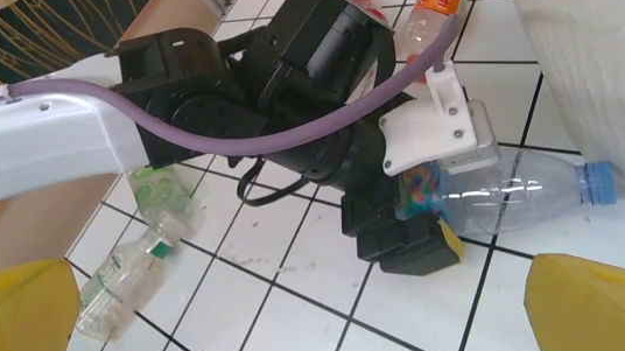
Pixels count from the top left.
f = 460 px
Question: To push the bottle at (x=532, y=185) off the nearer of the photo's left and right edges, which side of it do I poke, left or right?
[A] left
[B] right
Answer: [A] left

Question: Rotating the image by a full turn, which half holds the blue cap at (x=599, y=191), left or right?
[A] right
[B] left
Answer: [A] right

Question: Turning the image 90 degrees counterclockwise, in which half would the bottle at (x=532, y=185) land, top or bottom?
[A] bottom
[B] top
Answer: [B] top

